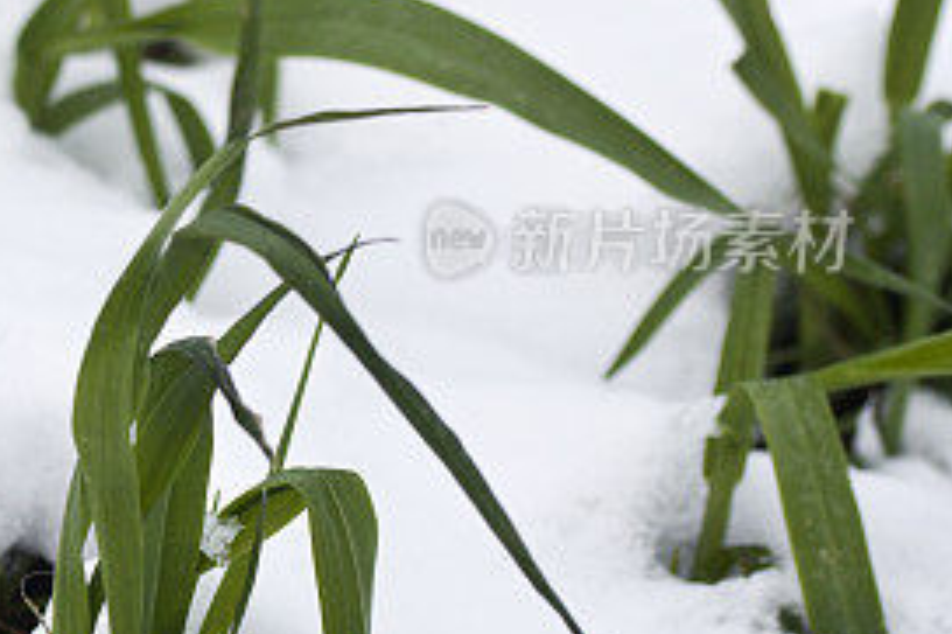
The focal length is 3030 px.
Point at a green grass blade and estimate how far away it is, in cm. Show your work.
Location: (428, 61)
Edges: (169, 5), (729, 201)
Size in pixels = √((729 - 169)² + (201 - 5)²) = 593 px
Actual size ≈ 10.6 cm
Distance = focal length × actual size / size in pixels = 3030 × 10.6 / 593 = 54.2 cm
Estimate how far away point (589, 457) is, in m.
0.557
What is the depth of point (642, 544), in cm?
54.8
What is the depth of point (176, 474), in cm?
47.1
